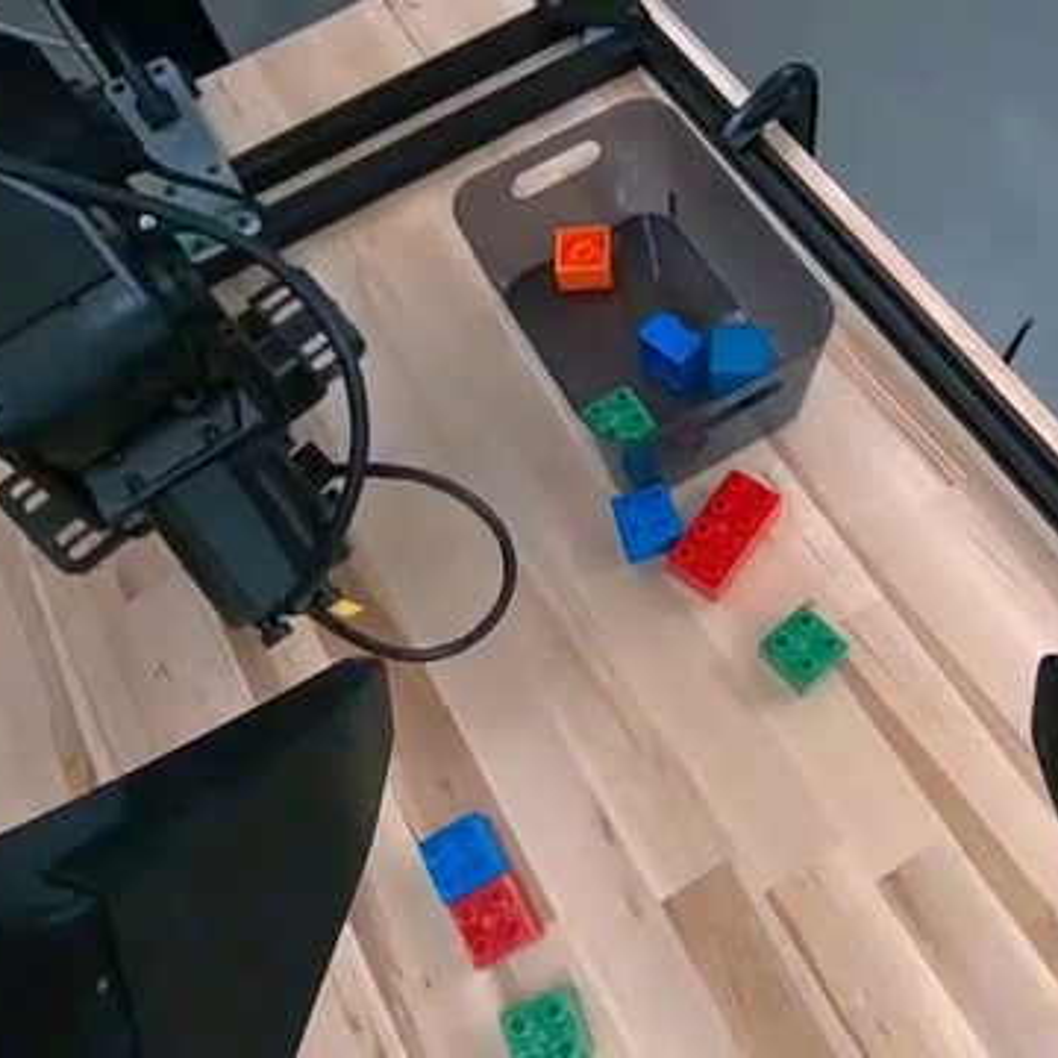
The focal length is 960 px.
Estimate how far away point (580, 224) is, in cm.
59.0
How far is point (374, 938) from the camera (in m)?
0.452
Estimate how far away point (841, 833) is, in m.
0.453
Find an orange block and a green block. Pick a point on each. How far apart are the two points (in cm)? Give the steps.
Orange block: pixel (586, 245), depth: about 57.2 cm
Green block: pixel (800, 648), depth: about 47.1 cm
Gap across the image: about 25.4 cm
Depth gap = 57.2 - 47.1 = 10.1 cm
Straight-line distance = sqrt(gap across the image^2 + depth gap^2) = sqrt(25.4^2 + 10.1^2) = 27.3 cm
